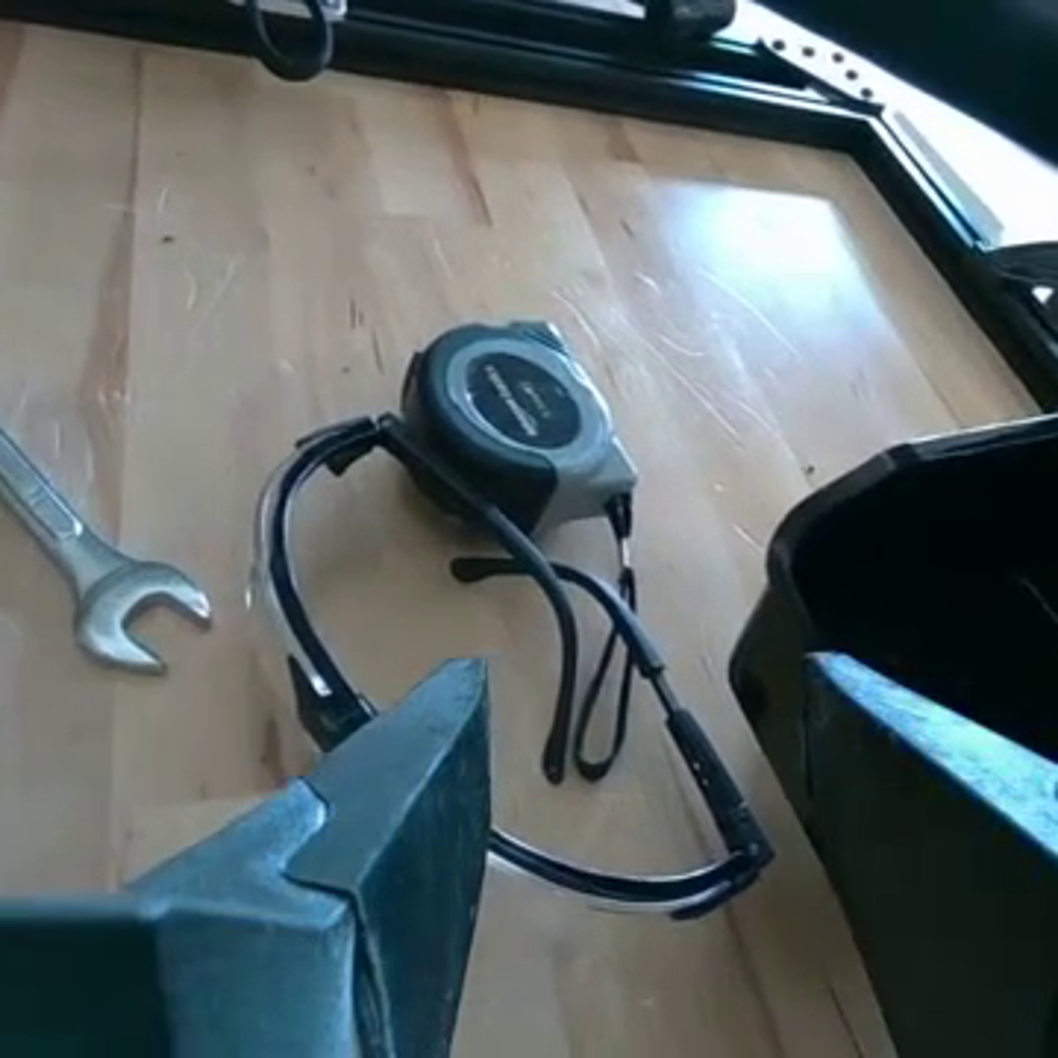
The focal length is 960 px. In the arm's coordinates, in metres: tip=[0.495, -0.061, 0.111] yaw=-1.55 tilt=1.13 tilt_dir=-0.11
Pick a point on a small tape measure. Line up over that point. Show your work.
Small tape measure: pixel (504, 407)
Where the gripper would land: (460, 1007)
Offset right in the picture ≈ -0.007 m (as if seen from straight overhead; perspective puts the point's pixel right of the landing spot)
Offset up in the picture ≈ 0.143 m
Picture right, in the arm's axes = (cos(yaw), sin(yaw)) = (cos(-1.55), sin(-1.55)) = (0.021, -1.000)
Picture up, in the arm's axes = (-sin(yaw), cos(yaw)) = (1.000, 0.021)
Move = offset right · picture right + offset up · picture up = -0.007 · (0.021, -1.000) + 0.143 · (1.000, 0.021) = (0.143, 0.010) m
Target = tip + move = (0.495, -0.061) + (0.143, 0.010) = (0.638, -0.051) m
Length of the move = √(0.143² + 0.010²) = 0.143 m
Lined up to begin with (within 0.02 m)? 0.143 ≥ 0.02, so no
